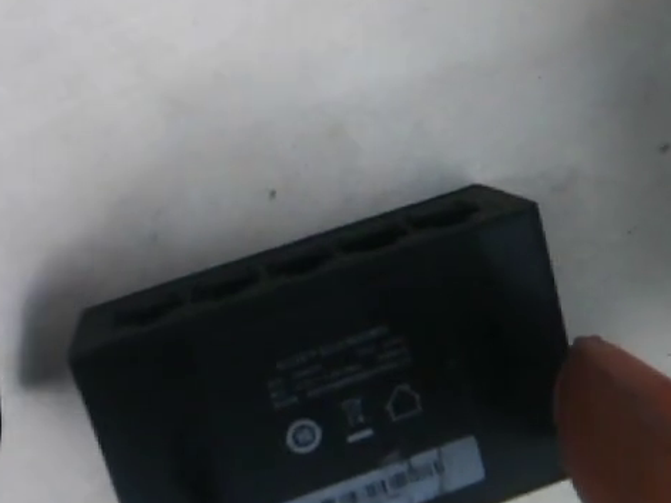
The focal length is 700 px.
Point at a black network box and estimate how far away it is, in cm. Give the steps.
Pixel: (307, 402)
Opposite edges: (108, 468), (562, 324)
Apparent size = √((562 − 108)² + (468 − 324)²) = 476 px
True size ≈ 8.1 cm
Distance = focal length × true size ÷ apparent size = 700 × 8.1 ÷ 476 = 11.9 cm
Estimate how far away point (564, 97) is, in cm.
14.0
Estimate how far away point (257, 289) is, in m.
0.116
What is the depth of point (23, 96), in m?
0.125
